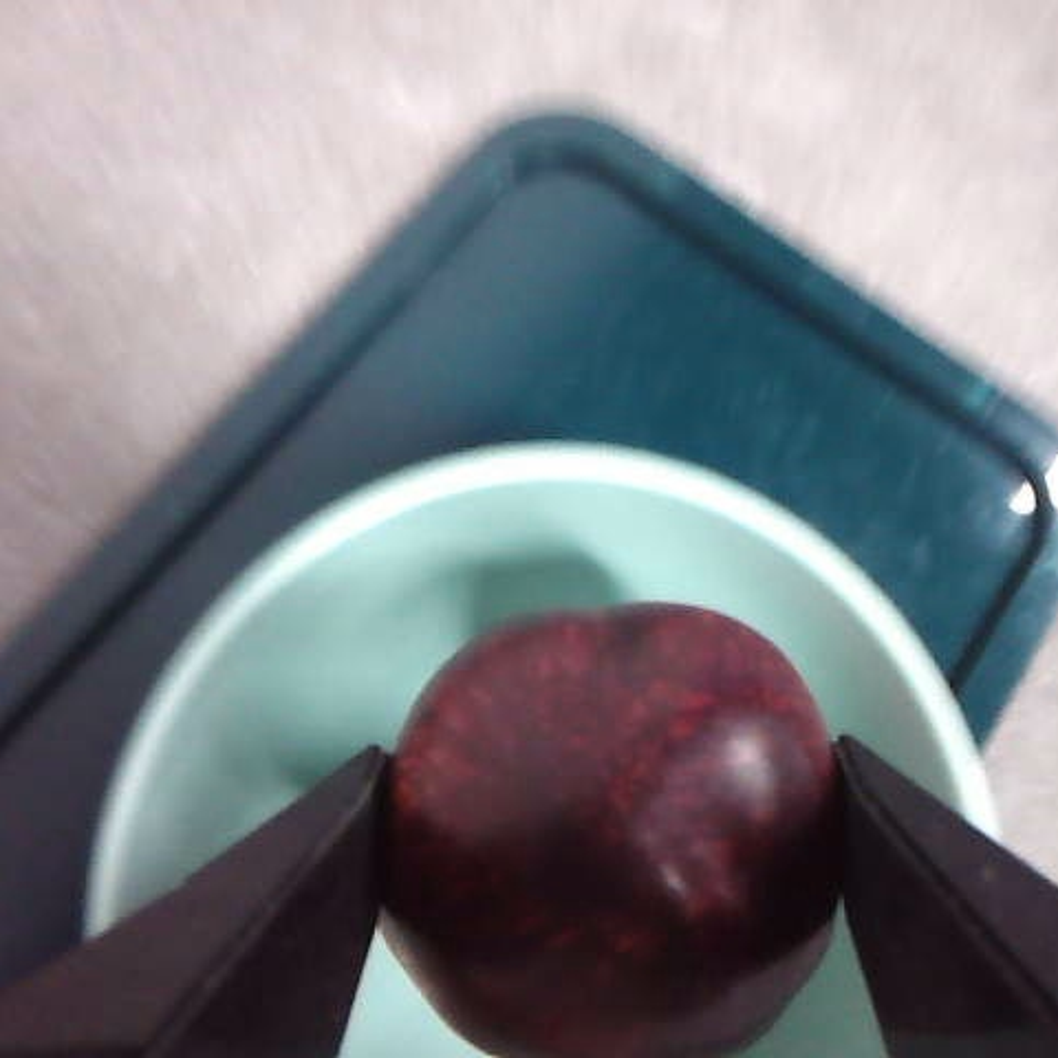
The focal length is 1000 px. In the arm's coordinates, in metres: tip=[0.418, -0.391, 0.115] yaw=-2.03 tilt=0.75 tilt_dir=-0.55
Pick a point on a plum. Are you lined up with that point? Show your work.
Plum: pixel (616, 849)
Going straight down, the gripper lands at: (622, 771)
Offset right in the picture ≈ -0.002 m
Offset up in the picture ≈ -0.011 m
Picture right, in the arm's axes = (cos(yaw), sin(yaw)) = (cos(-2.03), sin(-2.03)) = (-0.443, -0.896)
Picture up, in the arm's axes = (-sin(yaw), cos(yaw)) = (0.896, -0.443)
Move = offset right × picture right + offset up × picture up = -0.002 × (-0.443, -0.896) + (-0.011) × (0.896, -0.443) = (-0.009, 0.007) m
Target = tip + move = (0.418, -0.391) + (-0.009, 0.007) = (0.409, -0.384) m
Distance to move = √((-0.009)² + 0.007²) = 0.011 m
Lined up (within 0.02 m)? 0.011 < 0.02, so yes
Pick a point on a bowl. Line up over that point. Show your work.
Bowl: pixel (333, 618)
Going straight down, the gripper lands at: (622, 771)
Offset right in the picture ≈ -0.042 m
Offset up in the picture ≈ 0.028 m
Picture right, in the arm's axes = (cos(yaw), sin(yaw)) = (cos(-2.03), sin(-2.03)) = (-0.443, -0.896)
Picture up, in the arm's axes = (-sin(yaw), cos(yaw)) = (0.896, -0.443)
Move = offset right × picture right + offset up × picture up = -0.042 × (-0.443, -0.896) + 0.028 × (0.896, -0.443) = (0.044, 0.025) m
Target = tip + move = (0.418, -0.391) + (0.044, 0.025) = (0.462, -0.366) m
Distance to move = √(0.044² + 0.025²) = 0.051 m
Lined up to begin with (within 0.02 m)? 0.051 ≥ 0.02, so no
